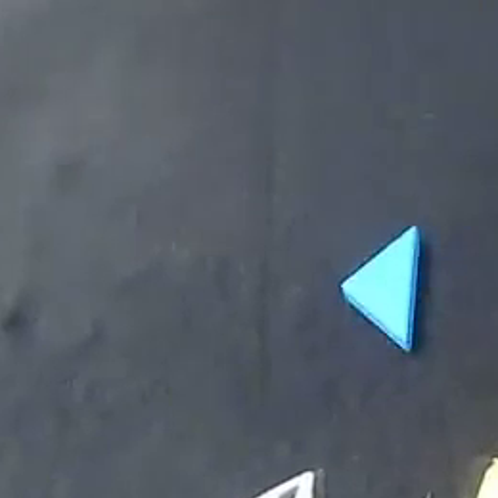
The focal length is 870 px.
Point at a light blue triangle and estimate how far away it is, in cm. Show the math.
Pixel: (391, 290)
Edges: (341, 282), (420, 290)
Apparent span = √((420 − 341)² + (290 − 282)²) = 79 px
Real span ≈ 2.8 cm
Distance = focal length × real span / apparent span = 870 × 2.8 / 79 = 30.8 cm
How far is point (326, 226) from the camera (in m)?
0.317
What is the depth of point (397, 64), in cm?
35.0
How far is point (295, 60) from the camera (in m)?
0.366
